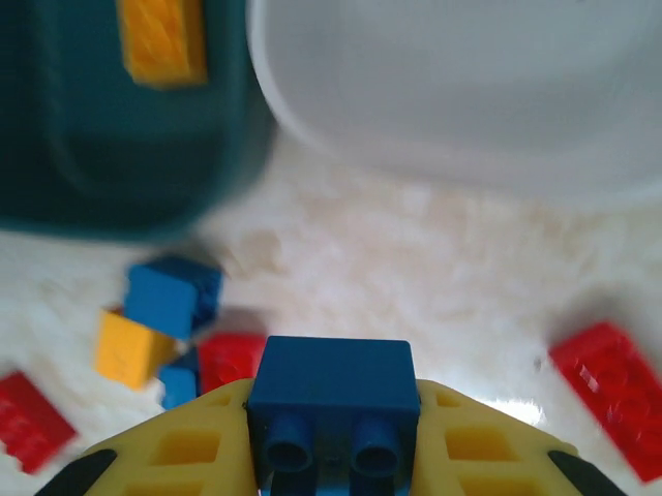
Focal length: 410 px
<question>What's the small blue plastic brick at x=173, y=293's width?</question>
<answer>48 mm</answer>
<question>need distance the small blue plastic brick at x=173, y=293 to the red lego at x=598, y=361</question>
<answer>200 mm</answer>
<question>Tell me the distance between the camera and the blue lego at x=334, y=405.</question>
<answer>70 mm</answer>
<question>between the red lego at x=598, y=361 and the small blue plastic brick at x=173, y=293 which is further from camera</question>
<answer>the small blue plastic brick</answer>
